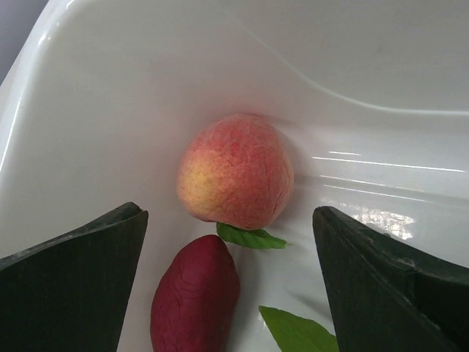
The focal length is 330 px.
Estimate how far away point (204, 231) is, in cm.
24.2
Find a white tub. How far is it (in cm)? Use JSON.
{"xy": [408, 71], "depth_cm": 13.0}
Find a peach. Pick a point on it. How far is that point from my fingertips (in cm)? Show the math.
Where the fingertips would meet: at (228, 208), depth ≈ 14.9 cm
Peach: at (236, 170), depth ≈ 17.2 cm
Forward = object depth - fingertip depth = 17.2 - 14.9 = 2.3 cm
Right of the fingertips ≈ 0.4 cm
Down from the fingertips ≈ -1.7 cm
Straight-line distance = sqrt(forward^2 + right^2 + down^2) = sqrt(2.3^2 + 0.4^2 + (-1.7)^2) = 2.9 cm
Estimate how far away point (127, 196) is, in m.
0.185
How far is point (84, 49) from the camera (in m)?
0.144
